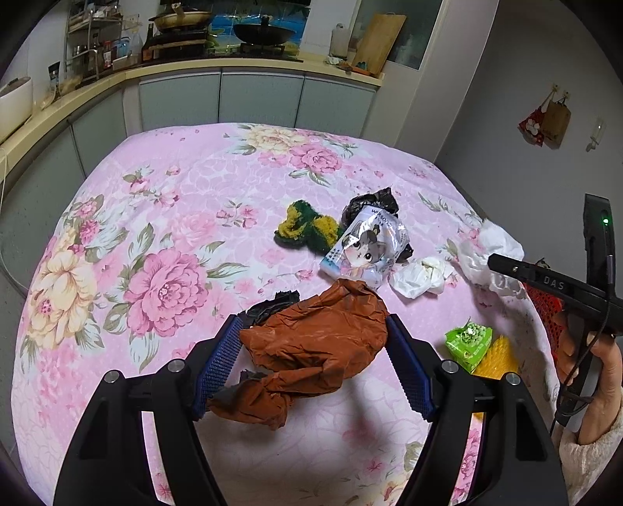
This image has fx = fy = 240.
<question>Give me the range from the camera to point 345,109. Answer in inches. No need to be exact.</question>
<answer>About 40 in.</answer>
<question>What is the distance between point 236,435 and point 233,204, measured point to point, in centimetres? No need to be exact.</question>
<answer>About 21 cm.</answer>
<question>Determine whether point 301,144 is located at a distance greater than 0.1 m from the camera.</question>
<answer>Yep.</answer>
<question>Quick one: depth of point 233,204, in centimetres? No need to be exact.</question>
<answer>About 24 cm.</answer>
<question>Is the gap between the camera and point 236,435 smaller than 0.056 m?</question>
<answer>Nope.</answer>
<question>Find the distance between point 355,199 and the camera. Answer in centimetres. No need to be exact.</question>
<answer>About 24 cm.</answer>
